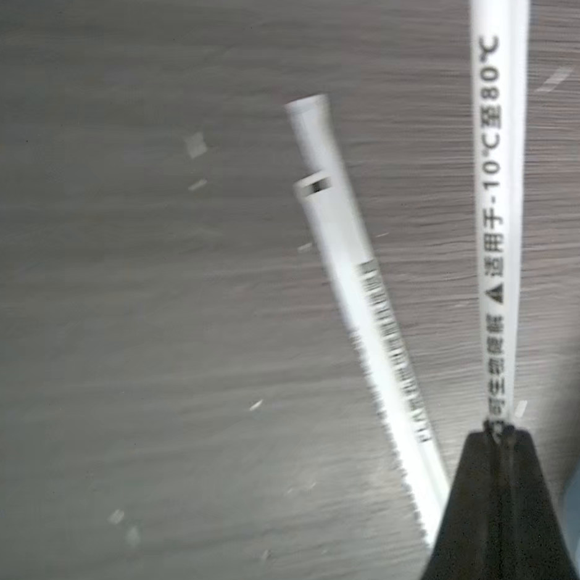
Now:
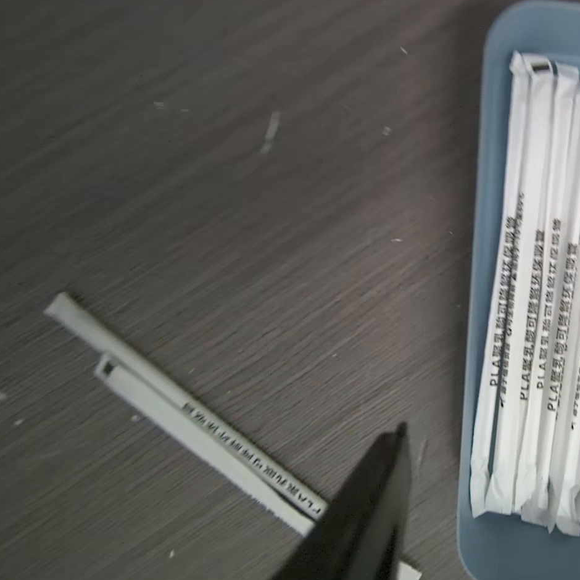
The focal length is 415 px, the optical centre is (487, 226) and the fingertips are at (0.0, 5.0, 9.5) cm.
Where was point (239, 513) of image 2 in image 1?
[348, 399]
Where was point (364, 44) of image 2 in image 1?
out of view
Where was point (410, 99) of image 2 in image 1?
out of view
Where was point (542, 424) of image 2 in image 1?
out of view
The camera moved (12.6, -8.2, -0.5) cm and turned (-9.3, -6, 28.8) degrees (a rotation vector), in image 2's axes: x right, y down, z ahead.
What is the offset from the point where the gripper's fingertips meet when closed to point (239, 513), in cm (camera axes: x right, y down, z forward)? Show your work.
Same point in image 1: (348, 399)
Lens distortion: small
Corrected for the turn = (348, 399) rotated by (9.3, 6, -28.8) degrees = (476, 355)
Disparity in x = 476 - 239 = 237 px
Pixels from centre = 476 - 487 = -11 px
Depth = (focal length * move right - pixels from centre * move ahead) / disparity = (415 * 12.6 - (-11) * (-0.5)) / 237 = (5229 - 5.5) / 237 = 5223.5 / 237 = 22.0 cm
Right of the camera: about -13.2 cm
Down from the camera: about 14.3 cm
From the fingertips = (right, down, depth) - fingertips = (-13.2, 14.3, 22.0) - (0.0, 5.0, 9.5) = (-13.2, 9.3, 12.5) cm
Between the fingers? no
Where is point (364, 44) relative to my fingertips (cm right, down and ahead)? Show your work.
Same point in image 1: out of view, so can't triangulate
Depth: about 22.7 cm
Right of the camera: about -6.7 cm
Down from the camera: about -9.3 cm
From the fingertips = (right, down, depth) - fingertips = (-6.7, -9.3, 22.7) - (0.0, 5.0, 9.5) = (-6.7, -14.3, 13.2) cm
Between the fingers? no
